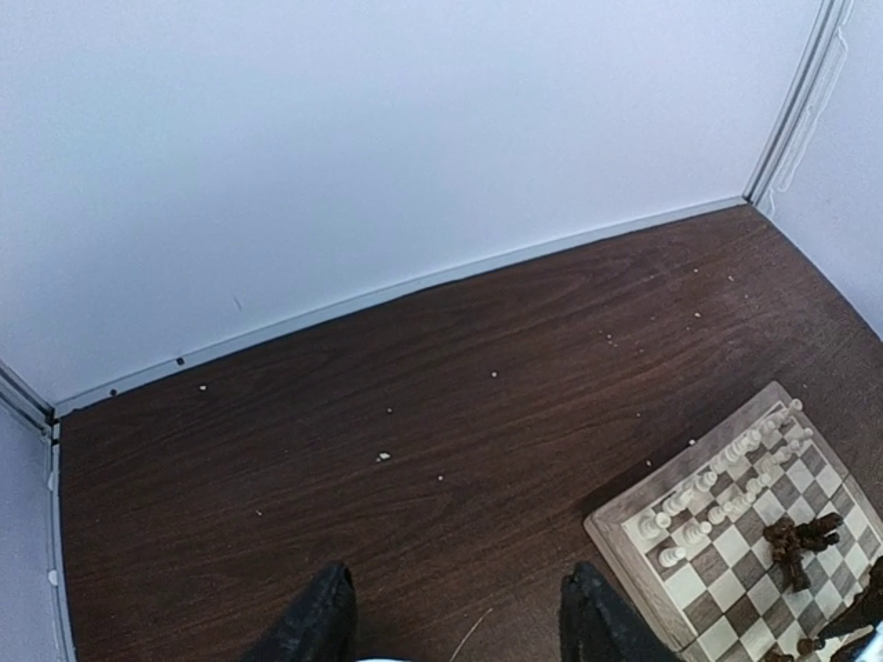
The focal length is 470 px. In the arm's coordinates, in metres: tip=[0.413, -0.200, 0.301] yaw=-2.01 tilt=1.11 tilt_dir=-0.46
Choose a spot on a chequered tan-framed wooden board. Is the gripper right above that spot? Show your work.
Chequered tan-framed wooden board: at (722, 606)
Where the gripper would land: (445, 640)
Gap right in the picture: about 0.232 m
Gap up in the picture: about 0.005 m
Picture right, in the arm's axes = (cos(yaw), sin(yaw)) = (cos(-2.01), sin(-2.01)) = (-0.425, -0.905)
Picture up, in the arm's axes = (-sin(yaw), cos(yaw)) = (0.905, -0.425)
Move = gap right * picture right + gap up * picture up = 0.232 * (-0.425, -0.905) + 0.005 * (0.905, -0.425) = (-0.094, -0.212) m
Goal = tip + move = (0.413, -0.200) + (-0.094, -0.212) = (0.319, -0.412) m
Length of the move = sqrt((-0.094)^2 + (-0.212)^2) = 0.232 m
Lined up (within 0.02 m)? 0.232 >= 0.02, so no
